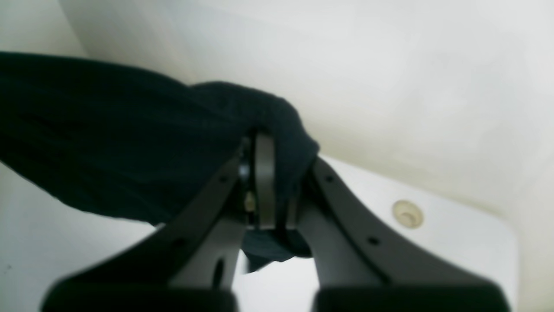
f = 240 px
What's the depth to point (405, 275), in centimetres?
4.9
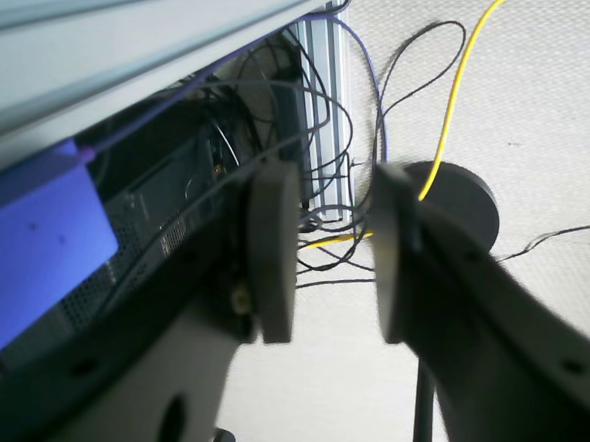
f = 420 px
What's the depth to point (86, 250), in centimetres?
15.9
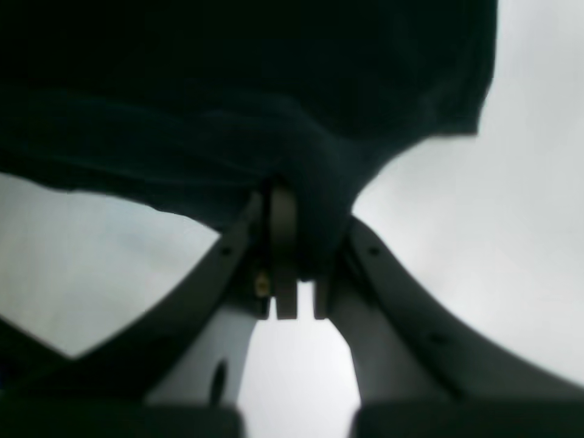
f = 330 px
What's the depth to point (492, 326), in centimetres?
23.9
